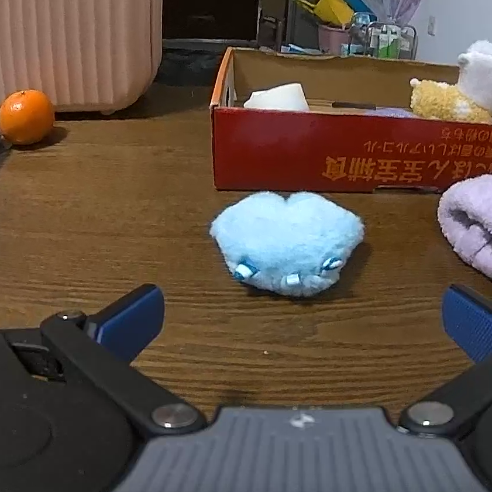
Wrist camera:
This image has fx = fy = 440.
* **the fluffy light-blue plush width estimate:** 84 mm
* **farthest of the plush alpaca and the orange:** the plush alpaca
